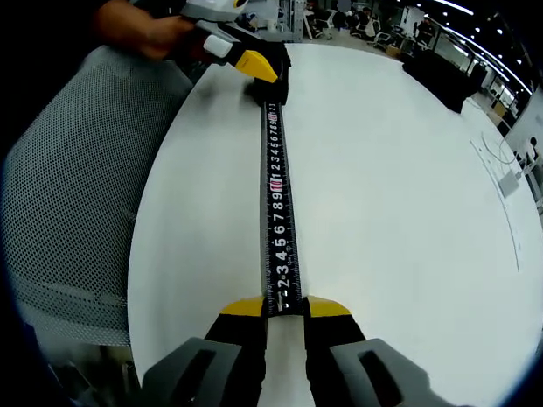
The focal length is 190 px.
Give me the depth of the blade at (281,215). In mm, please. 143 millimeters
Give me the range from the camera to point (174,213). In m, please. 0.162 meters
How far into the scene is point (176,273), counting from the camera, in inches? 5.3 inches
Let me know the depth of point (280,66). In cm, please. 18.1 centimeters
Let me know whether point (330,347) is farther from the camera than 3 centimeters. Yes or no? Yes
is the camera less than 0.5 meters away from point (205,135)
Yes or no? Yes
